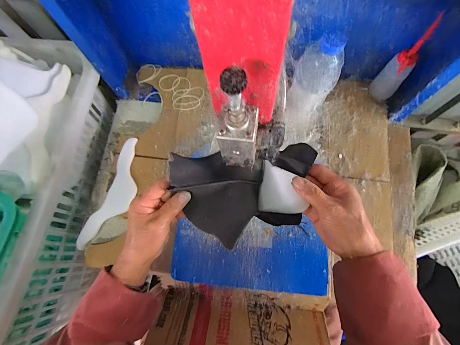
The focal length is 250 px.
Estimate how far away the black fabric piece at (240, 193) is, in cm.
34.1
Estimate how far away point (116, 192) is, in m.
0.527
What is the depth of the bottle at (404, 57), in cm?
49.2
